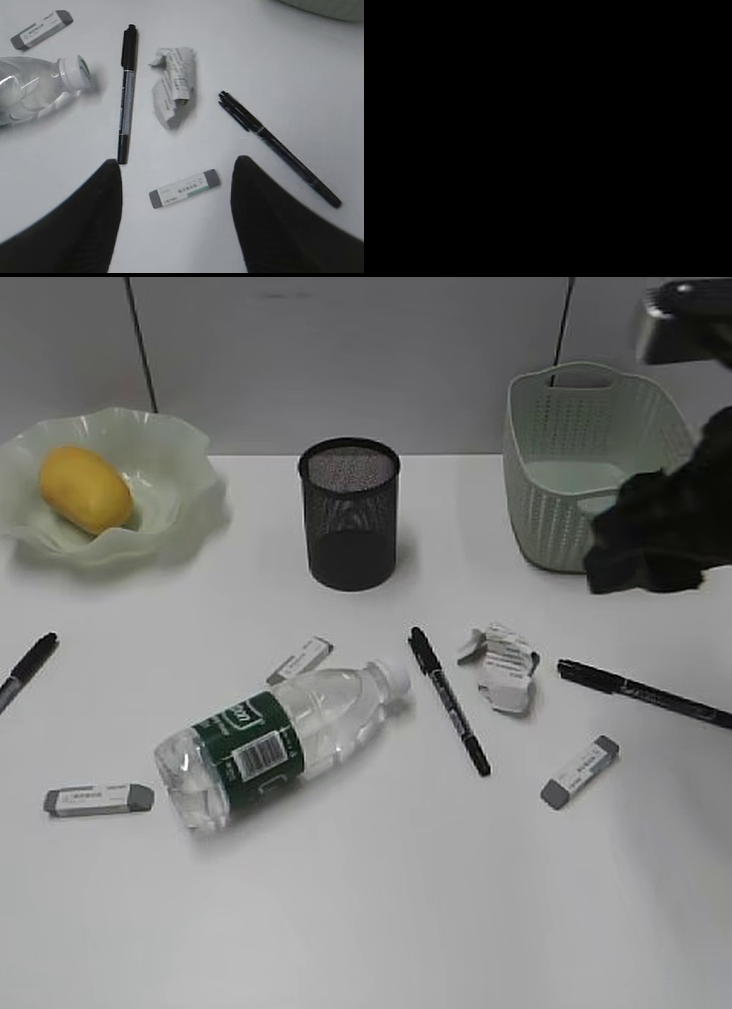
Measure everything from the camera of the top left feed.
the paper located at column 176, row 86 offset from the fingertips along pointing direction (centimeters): 14.6
